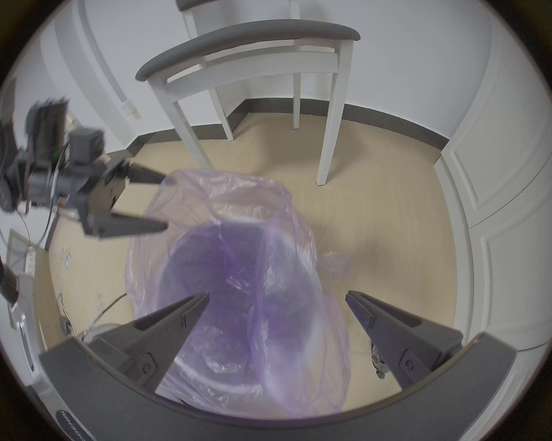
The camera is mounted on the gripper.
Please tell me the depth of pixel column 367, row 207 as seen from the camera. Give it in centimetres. 44.9 centimeters.
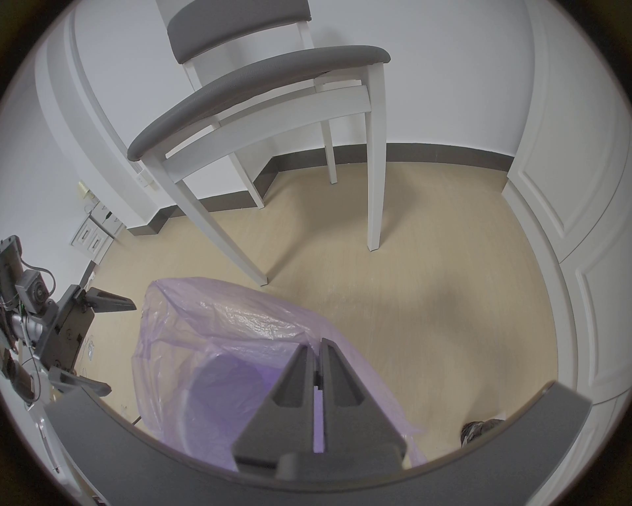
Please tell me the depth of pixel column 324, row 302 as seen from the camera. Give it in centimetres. 41.9 centimeters.
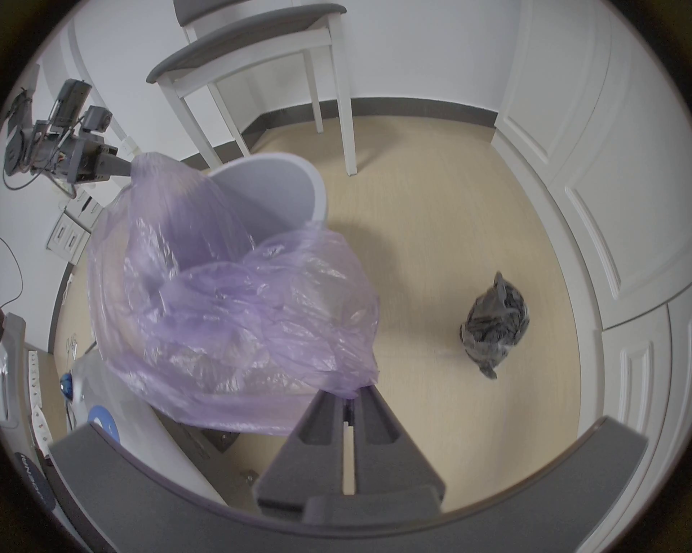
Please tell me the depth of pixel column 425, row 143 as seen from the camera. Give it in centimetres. 57.4 centimeters.
